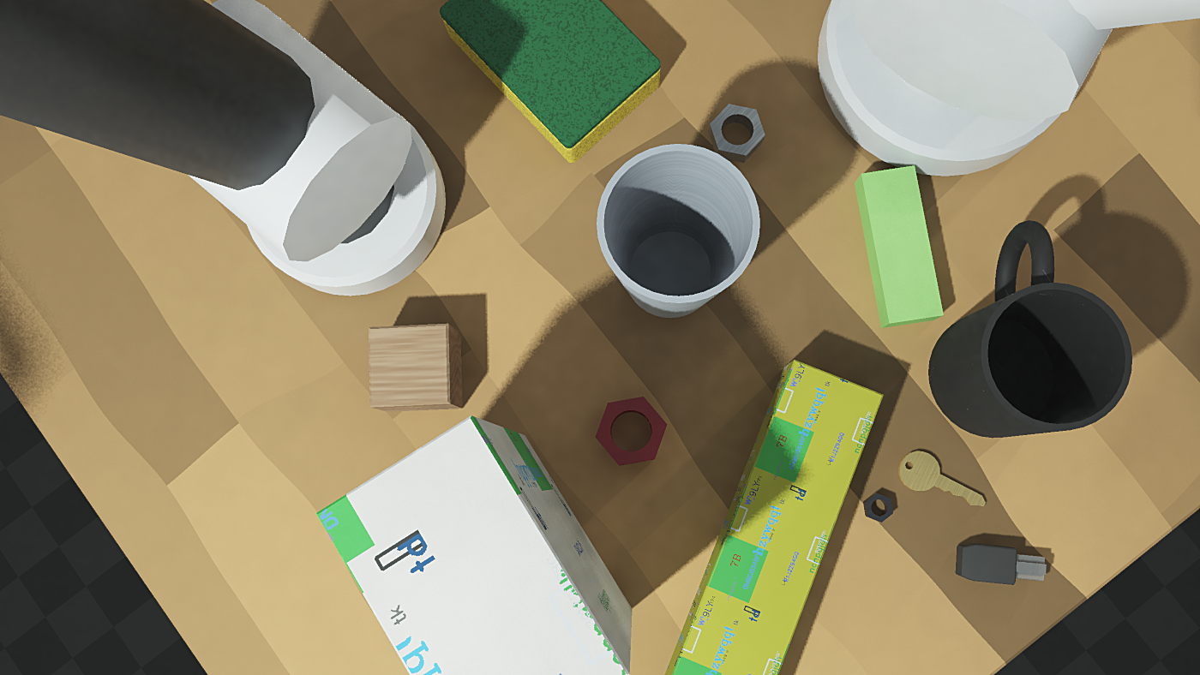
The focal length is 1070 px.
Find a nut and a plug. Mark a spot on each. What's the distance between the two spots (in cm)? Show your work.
Nut: at (886, 510), depth ~ 54.3 cm
Plug: at (997, 564), depth ~ 53.1 cm
Offset across the image ~ 5.7 cm
Depth offset = 54.3 - 53.1 = 1.2 cm
Total distance = sqrt(offset across the image**2 + depth offset**2) = sqrt(5.7**2 + 1.2**2) = 5.8 cm
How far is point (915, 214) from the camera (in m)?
0.55
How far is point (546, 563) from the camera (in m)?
0.37
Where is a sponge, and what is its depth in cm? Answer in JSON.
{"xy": [557, 63], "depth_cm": 55.2}
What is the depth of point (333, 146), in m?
0.41
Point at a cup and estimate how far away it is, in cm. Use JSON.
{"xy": [677, 227], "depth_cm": 56.0}
